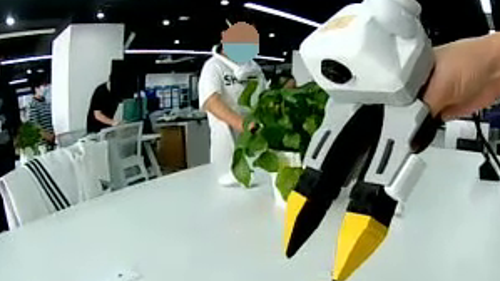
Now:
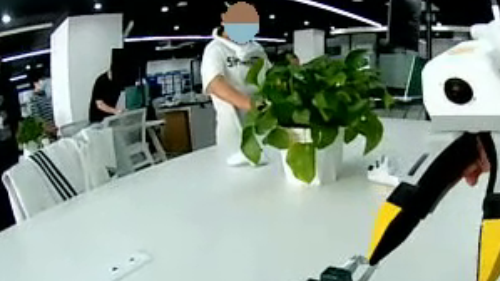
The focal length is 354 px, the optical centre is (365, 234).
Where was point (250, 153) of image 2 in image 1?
[239, 174]
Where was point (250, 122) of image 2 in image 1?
[241, 144]
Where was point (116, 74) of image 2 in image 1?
[115, 85]
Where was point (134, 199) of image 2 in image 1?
[126, 215]
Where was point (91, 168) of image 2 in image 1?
[85, 179]
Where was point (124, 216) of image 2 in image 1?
[115, 231]
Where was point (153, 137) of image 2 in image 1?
[148, 152]
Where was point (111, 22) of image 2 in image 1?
[112, 32]
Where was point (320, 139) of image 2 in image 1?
hidden
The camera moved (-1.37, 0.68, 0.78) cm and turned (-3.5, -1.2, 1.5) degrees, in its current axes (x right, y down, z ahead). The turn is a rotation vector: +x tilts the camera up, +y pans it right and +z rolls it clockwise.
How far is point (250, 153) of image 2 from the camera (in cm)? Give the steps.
Match in image 1: (239, 174)
Lens distortion: too large to triangulate
Estimated depth: about 70.7 cm
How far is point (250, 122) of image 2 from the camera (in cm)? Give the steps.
Match in image 1: (241, 144)
Lens distortion: too large to triangulate
Estimated depth: about 70.7 cm
